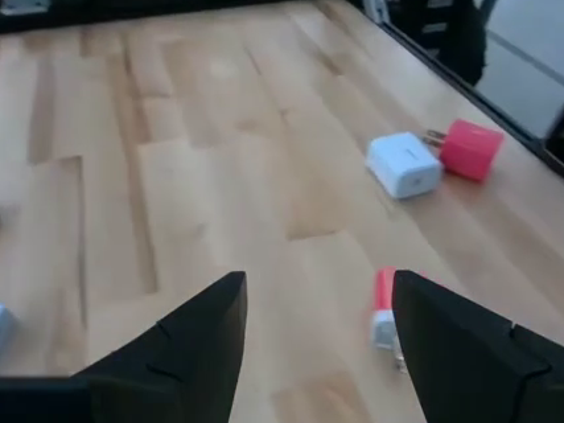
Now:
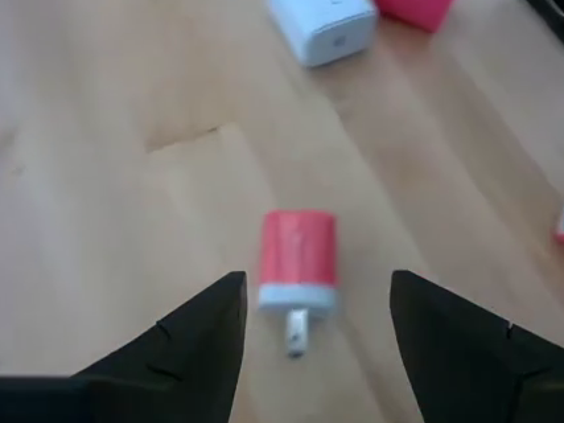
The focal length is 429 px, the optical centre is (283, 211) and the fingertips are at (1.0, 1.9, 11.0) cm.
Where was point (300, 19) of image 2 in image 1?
[392, 167]
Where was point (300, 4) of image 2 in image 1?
[392, 159]
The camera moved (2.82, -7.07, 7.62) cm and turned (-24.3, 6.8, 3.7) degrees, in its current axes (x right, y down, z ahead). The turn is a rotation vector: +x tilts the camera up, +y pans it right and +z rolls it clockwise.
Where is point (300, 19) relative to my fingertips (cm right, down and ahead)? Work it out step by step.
In image 1: (392, 167)
Lens distortion: small
With the camera's turn undone = (392, 167) rotated by (24.3, -6.8, -3.7) degrees = (341, -41)
Disparity in y = -41 - 19 = -60 px
Pixels from centre = -41 - 211 = -252 px
Depth = (focal length · move down - pixels from centre · move ahead) / disparity = (429 · (-7.07) - (-252) · 7.62) / (-60) = (-3033.03 - (-1920.24)) / (-60) = -1112.79 / (-60) = 18.5 cm
Right of the camera = (x - centre x) · depth / focal length = (300 - 283) · 18.5 / 429 = 0.7 cm
Down from the camera = (y - centre y) · depth / focal length = (19 - 211) · 18.5 / 429 = -8.3 cm
Offset = (right, down, depth) - fingertips = (0.7, -8.3, 18.5) - (1.0, 1.9, 11.0) = (-0.3, -10.2, 7.5) cm
If I closed now, would that point be between the fingertips? no
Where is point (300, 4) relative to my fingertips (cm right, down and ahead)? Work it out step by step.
In image 1: (392, 159)
Lens distortion: small
With the camera's turn undone = (392, 159) rotated by (24.3, -6.8, -3.7) degrees = (341, -52)
Disparity in y = -52 - 4 = -56 px
Pixels from centre = -52 - 211 = -263 px
Depth = (focal length · move down - pixels from centre · move ahead) / disparity = (429 · (-7.07) - (-263) · 7.62) / (-56) = (-3033.03 - (-2004.06)) / (-56) = -1028.97 / (-56) = 18.4 cm
Right of the camera = (x - centre x) · depth / focal length = (300 - 283) · 18.4 / 429 = 0.7 cm
Down from the camera = (y - centre y) · depth / focal length = (4 - 211) · 18.4 / 429 = -8.9 cm
Offset = (right, down, depth) - fingertips = (0.7, -8.9, 18.4) - (1.0, 1.9, 11.0) = (-0.3, -10.8, 7.4) cm
If I closed now, would that point be between the fingertips? no
